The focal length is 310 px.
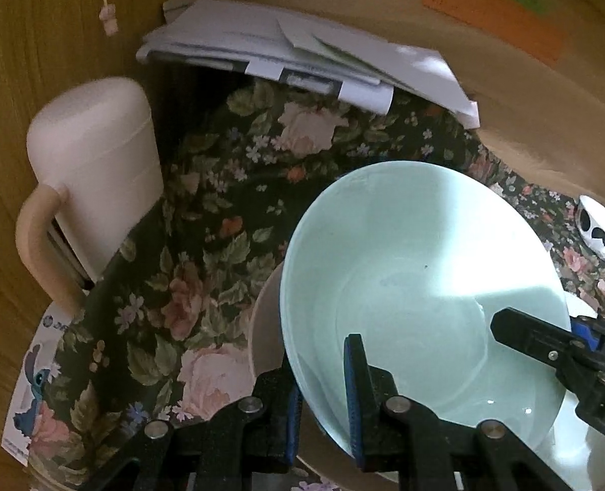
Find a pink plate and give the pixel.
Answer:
(268, 330)

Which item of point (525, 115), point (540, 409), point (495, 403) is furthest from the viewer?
point (525, 115)

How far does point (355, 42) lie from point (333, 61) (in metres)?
0.065

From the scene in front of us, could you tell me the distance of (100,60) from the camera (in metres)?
0.161

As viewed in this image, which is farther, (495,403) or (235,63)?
(235,63)

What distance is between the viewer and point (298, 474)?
0.464 ft

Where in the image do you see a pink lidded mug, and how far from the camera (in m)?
(89, 183), 0.134 m

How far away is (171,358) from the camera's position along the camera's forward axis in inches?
7.72

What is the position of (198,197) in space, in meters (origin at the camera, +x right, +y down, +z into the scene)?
(-0.092, -0.044, 0.263)

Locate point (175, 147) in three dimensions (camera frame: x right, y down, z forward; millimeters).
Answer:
(-119, -93, 264)

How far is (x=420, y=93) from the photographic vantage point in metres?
0.215

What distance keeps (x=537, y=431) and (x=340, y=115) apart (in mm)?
274

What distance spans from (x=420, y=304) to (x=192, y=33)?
0.889 feet

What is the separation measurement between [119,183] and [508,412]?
0.235 metres

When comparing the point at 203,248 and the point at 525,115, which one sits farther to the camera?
the point at 525,115

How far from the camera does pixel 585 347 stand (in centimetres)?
8.5

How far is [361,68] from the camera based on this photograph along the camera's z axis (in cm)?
19.7

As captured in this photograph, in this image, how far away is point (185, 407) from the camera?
0.521ft

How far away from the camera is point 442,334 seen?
147 mm

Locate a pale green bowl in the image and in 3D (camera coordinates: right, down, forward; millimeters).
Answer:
(407, 269), at (56, 13, 159)
